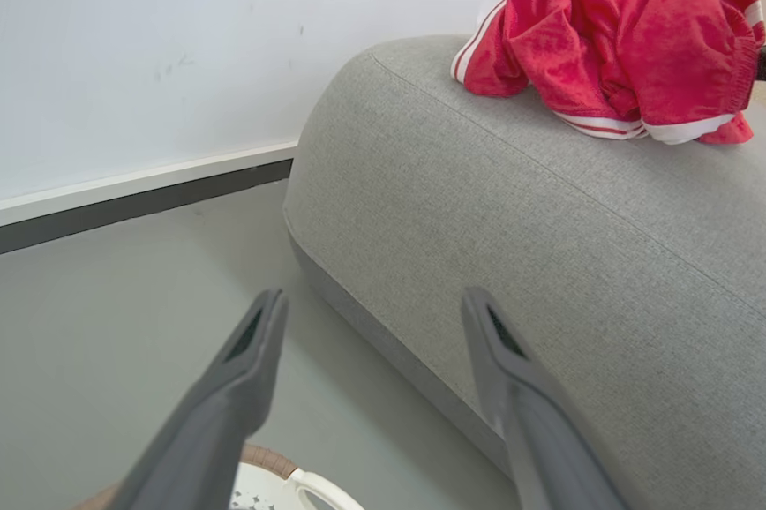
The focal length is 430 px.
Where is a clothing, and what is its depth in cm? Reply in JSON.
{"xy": [632, 48], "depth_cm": 32.5}
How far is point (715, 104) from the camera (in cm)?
29.7
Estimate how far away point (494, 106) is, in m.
0.361
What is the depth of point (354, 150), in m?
0.406
